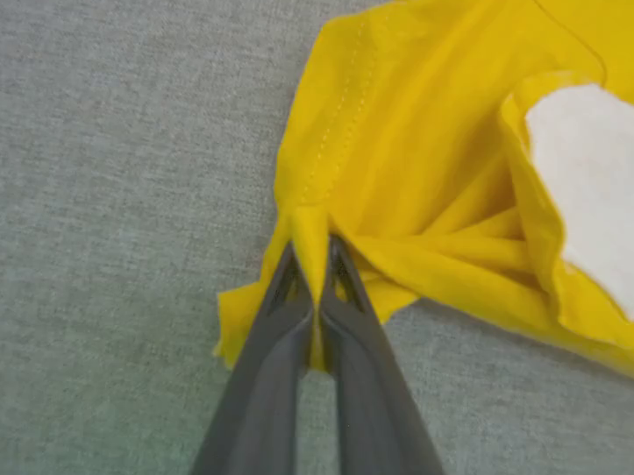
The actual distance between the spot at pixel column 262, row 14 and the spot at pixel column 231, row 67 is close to 0.8 in.
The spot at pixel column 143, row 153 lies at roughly 4.4 in from the camera.
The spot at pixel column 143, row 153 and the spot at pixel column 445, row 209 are 3.4 in apart.
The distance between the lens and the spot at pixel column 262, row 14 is 5.0 in.
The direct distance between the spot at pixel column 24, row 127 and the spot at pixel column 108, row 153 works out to 0.9 in.
